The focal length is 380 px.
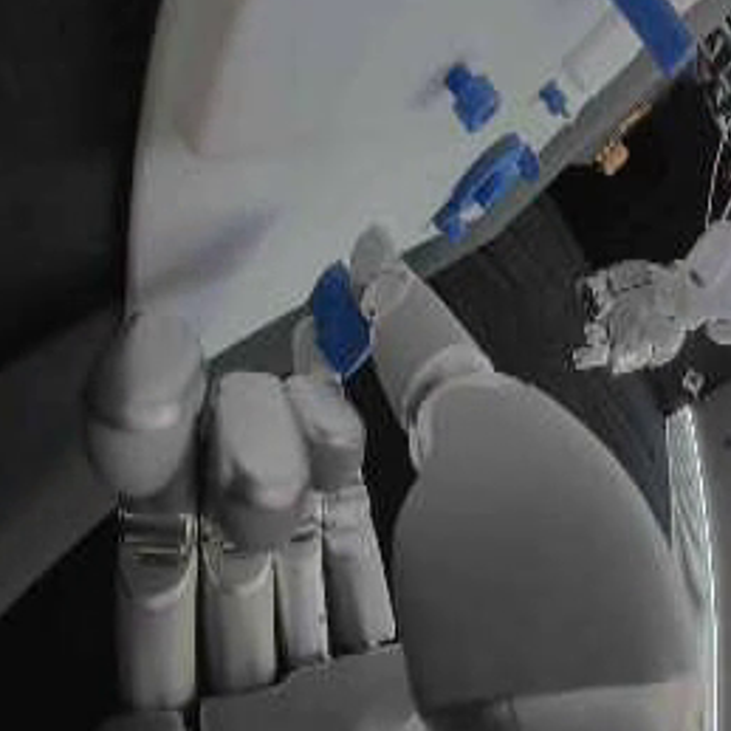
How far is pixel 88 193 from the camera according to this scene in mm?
71

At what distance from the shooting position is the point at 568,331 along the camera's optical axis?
5.847 ft

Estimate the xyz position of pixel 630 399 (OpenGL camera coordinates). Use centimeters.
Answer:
(168.8, -13.0, -206.5)

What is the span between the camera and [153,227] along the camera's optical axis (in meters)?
0.084

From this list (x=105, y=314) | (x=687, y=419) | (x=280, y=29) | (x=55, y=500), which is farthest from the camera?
(x=687, y=419)

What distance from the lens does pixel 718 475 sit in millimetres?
1730

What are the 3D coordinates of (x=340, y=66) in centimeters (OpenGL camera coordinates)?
(-0.6, 5.1, -7.4)

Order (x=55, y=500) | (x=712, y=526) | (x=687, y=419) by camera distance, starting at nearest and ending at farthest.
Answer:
(x=55, y=500) < (x=712, y=526) < (x=687, y=419)

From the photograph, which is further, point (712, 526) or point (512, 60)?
point (712, 526)

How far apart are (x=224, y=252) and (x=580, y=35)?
180 mm

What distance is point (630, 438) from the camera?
1.820 m

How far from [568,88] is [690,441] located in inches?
117.63

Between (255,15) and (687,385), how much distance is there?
3.387 m

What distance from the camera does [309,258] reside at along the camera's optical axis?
0.176 meters

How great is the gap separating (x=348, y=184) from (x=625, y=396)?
245.7cm

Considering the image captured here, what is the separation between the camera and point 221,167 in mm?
86

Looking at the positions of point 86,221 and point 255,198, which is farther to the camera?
point 255,198

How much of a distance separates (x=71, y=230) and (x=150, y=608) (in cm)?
7.1

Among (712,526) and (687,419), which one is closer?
(712,526)

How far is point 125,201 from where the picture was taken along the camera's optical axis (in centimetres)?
8.2

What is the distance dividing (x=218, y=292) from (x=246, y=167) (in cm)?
5.3

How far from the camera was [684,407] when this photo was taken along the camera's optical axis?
238.0cm

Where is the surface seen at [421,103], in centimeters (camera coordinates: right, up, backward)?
(1.7, 6.8, -11.3)
